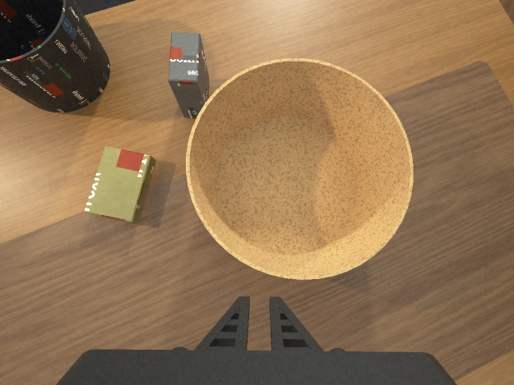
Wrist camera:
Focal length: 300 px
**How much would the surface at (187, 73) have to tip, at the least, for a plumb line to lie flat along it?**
Around 90°.

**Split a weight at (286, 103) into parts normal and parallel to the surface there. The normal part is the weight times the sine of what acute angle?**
Around 14°.

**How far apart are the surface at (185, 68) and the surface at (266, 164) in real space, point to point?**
Around 9 centimeters.

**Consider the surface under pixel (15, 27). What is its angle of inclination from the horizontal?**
Around 87°.

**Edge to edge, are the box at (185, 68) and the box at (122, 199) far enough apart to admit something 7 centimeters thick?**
No.

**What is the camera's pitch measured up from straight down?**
Around 11°.

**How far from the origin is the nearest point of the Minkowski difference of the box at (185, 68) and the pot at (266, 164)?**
Around 2 centimeters.

